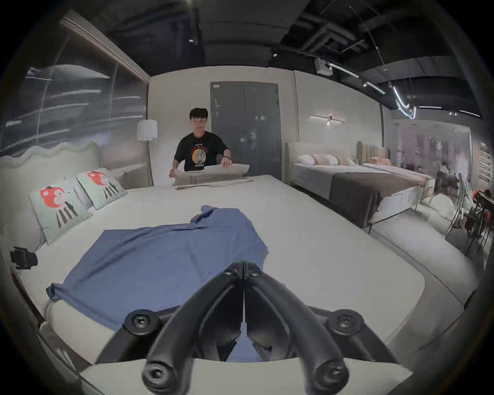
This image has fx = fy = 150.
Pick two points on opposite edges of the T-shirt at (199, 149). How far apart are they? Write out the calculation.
Actual size ≈ 49.0 cm
Edge pixels: (184, 164), (217, 135)
Apparent size = √((217 − 184)² + (164 − 135)²) = 44 px
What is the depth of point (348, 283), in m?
0.236
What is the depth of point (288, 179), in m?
3.078
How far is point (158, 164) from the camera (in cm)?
261.2
